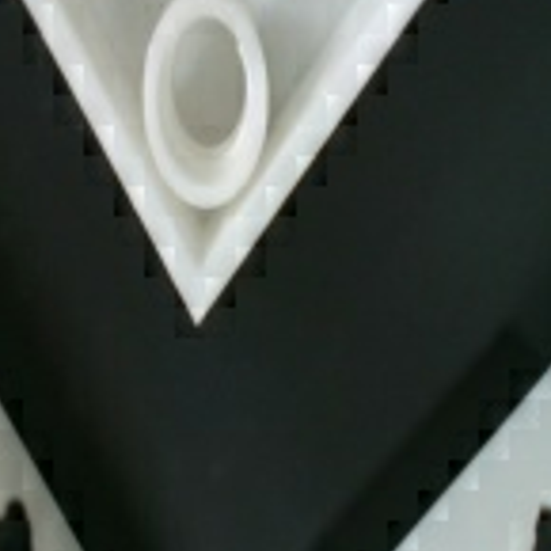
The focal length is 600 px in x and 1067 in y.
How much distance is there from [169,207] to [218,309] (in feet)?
0.153

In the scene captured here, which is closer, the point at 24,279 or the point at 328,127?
the point at 328,127

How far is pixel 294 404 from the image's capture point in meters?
0.200

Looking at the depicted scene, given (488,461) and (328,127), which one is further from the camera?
(488,461)

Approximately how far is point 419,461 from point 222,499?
0.221 ft

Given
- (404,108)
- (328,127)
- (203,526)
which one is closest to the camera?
(328,127)

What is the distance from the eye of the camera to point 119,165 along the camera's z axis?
0.143 metres

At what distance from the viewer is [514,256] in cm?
19.5

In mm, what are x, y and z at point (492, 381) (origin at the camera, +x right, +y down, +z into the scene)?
(71, 20, 203)

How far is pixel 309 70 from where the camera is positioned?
0.169 m

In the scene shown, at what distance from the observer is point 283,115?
0.541 ft

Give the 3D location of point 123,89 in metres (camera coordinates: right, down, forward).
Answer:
(-0.040, -0.028, 0.157)

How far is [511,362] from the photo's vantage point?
0.664 feet

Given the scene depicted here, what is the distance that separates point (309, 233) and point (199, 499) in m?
0.064

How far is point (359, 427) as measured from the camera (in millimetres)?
203

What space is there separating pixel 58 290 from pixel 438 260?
120 mm

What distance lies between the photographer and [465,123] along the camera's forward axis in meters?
0.186

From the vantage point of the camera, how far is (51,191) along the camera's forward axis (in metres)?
0.180

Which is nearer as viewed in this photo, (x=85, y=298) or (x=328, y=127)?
(x=328, y=127)

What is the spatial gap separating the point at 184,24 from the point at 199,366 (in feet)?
0.238

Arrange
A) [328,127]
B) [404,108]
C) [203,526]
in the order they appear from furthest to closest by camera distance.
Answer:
[203,526]
[404,108]
[328,127]

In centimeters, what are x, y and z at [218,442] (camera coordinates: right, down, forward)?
(-1.9, 3.1, 20.1)

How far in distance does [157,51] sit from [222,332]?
6.6 cm
